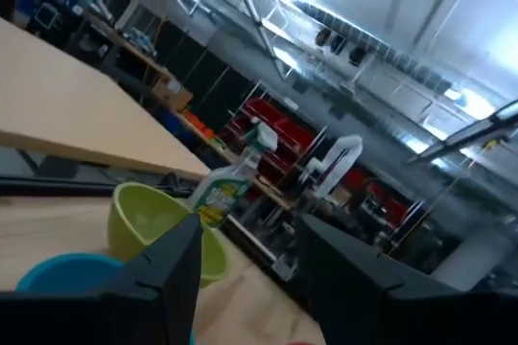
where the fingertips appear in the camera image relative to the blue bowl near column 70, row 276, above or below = above
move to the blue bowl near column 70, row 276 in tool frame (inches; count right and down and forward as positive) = [-5.7, 4.7, 4.9]
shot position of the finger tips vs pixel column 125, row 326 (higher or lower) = higher
